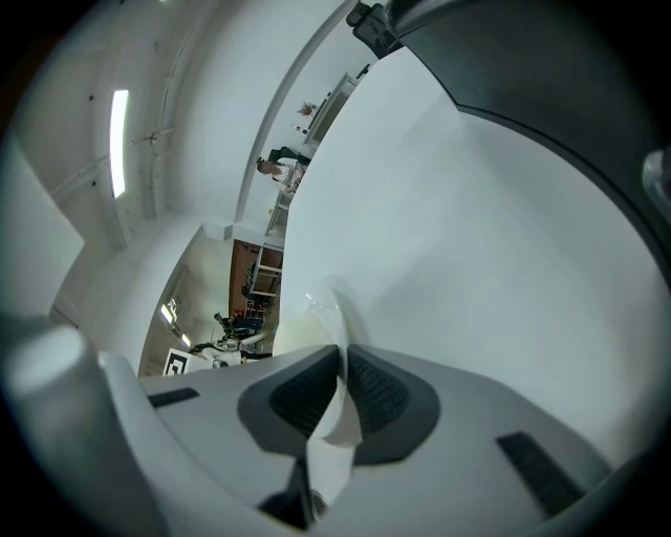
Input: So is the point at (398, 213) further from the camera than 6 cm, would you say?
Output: yep
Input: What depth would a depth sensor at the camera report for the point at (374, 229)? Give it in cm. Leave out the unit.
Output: 12.2
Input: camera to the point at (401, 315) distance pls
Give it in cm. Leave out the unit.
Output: 8.6
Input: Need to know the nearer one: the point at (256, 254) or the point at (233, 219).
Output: point at (233, 219)
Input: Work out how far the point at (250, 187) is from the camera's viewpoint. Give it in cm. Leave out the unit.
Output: 252.2
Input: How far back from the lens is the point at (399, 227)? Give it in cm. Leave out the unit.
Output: 9.9
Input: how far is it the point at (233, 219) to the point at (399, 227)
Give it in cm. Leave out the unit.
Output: 354.7
